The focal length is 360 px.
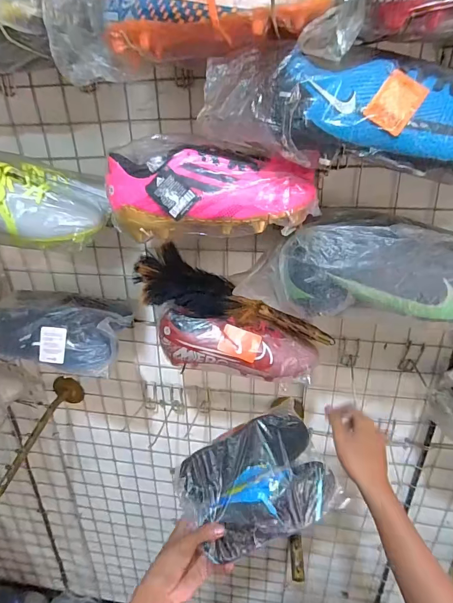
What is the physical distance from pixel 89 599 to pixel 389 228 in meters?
1.535

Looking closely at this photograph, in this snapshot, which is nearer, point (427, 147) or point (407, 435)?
point (427, 147)

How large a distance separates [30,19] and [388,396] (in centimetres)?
76.9

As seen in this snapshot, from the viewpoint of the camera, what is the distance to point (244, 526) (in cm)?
46.5

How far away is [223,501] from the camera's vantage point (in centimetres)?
46.7

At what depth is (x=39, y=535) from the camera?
1.150 meters

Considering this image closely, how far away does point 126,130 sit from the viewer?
576mm

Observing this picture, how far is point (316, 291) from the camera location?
436 mm

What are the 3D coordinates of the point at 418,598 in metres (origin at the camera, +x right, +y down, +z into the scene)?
(0.184, 0.284, 0.349)

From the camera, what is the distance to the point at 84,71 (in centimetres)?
40.4

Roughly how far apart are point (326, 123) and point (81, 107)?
0.409 meters

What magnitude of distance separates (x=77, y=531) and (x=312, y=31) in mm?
1350

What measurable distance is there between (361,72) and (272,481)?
48.8 cm

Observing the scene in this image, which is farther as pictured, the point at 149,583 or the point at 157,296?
the point at 157,296

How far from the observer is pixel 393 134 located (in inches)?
13.47

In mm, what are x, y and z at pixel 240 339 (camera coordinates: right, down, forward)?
(20, 55, 525)

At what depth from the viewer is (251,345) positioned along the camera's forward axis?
0.524 metres

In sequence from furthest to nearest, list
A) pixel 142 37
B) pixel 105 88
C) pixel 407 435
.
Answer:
1. pixel 407 435
2. pixel 105 88
3. pixel 142 37

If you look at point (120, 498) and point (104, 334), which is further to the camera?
point (120, 498)

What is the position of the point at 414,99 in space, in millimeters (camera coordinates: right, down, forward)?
(176, -190, 342)

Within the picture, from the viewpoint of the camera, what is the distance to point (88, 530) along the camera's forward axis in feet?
3.622

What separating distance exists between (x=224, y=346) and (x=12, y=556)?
51.25 inches

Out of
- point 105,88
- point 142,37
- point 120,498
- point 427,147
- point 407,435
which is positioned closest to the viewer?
point 427,147
